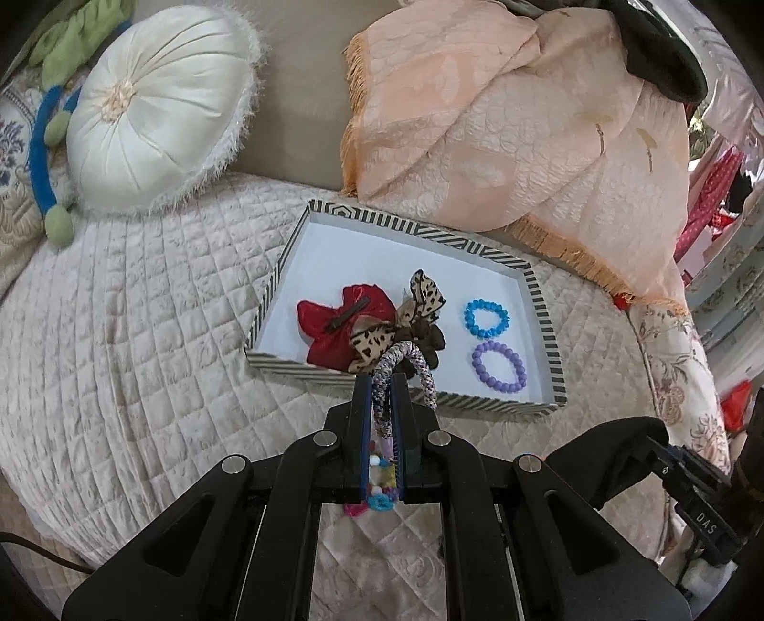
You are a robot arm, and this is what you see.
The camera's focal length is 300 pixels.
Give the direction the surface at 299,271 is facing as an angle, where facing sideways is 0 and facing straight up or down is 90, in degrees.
87 degrees.
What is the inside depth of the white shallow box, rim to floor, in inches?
1.3 inches.
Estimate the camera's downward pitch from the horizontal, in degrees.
50 degrees.
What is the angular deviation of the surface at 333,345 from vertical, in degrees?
84 degrees.
